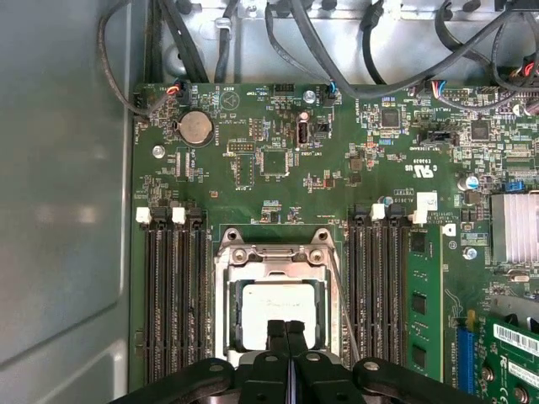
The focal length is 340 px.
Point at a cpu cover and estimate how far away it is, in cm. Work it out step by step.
Pixel: (278, 265)
Edge pixels: (215, 297), (338, 297)
Apparent size = 338 - 215 = 123 px
Physical size ≈ 7.5 cm
Distance = focal length · physical size / apparent size = 340 · 7.5 / 123 = 20.7 cm
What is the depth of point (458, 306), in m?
0.206
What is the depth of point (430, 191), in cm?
21.0
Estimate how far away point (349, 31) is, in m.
0.227
